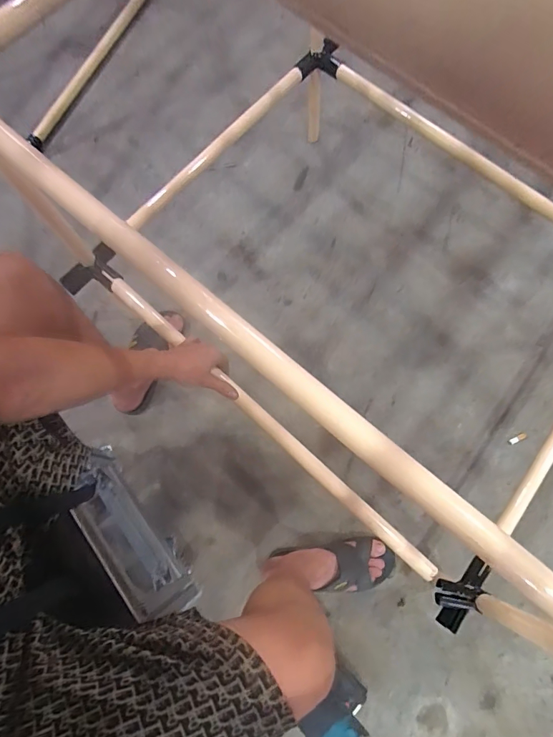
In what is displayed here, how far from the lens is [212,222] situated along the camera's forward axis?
103.2 centimetres

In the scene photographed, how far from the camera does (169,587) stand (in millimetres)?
639

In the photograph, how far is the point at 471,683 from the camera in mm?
734

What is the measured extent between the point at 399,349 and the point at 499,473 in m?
0.335

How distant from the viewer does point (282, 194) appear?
1.046m

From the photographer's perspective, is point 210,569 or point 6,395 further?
point 210,569

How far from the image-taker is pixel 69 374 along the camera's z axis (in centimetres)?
45.5

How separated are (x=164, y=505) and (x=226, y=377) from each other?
13.30 inches

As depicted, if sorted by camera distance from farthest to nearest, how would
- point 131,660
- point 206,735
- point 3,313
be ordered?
point 3,313
point 131,660
point 206,735

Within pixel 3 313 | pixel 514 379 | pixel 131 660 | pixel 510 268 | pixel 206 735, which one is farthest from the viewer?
pixel 510 268

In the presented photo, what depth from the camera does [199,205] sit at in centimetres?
103.3

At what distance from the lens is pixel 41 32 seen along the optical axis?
3.128ft

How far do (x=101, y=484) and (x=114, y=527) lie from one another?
0.147 metres

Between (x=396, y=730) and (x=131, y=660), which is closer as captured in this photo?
(x=131, y=660)

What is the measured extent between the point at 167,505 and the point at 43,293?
1.789 ft

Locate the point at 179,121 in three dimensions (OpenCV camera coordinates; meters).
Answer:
(-0.241, -0.620, 1.101)

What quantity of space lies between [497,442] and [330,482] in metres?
0.418

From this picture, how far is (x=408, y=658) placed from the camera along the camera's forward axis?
76.2cm

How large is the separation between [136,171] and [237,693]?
3.660 ft

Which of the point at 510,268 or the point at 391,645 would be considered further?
the point at 510,268

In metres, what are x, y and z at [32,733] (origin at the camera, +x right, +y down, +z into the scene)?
(-0.196, 0.295, 0.332)

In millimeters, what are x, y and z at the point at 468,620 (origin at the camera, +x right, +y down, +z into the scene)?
(370, 485, 763)

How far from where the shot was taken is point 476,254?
99.9 cm
